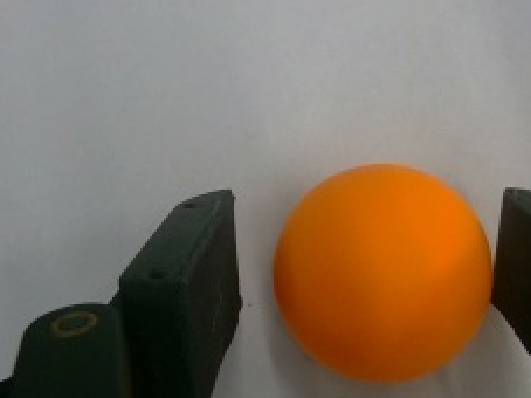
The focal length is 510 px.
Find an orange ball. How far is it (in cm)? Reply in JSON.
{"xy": [380, 286], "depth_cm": 8.3}
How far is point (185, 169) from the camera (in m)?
0.121
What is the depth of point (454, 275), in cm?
8.4
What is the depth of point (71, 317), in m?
0.069
